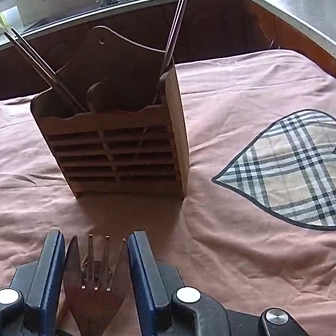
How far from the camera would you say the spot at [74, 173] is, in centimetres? 34.2 centimetres.
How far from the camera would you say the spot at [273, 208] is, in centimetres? 30.0 centimetres.
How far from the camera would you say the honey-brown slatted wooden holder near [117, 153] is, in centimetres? 31.5 centimetres.
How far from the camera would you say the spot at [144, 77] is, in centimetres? 31.3 centimetres.
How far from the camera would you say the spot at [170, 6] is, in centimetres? 121.7 centimetres.
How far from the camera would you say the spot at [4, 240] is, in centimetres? 32.2 centimetres.
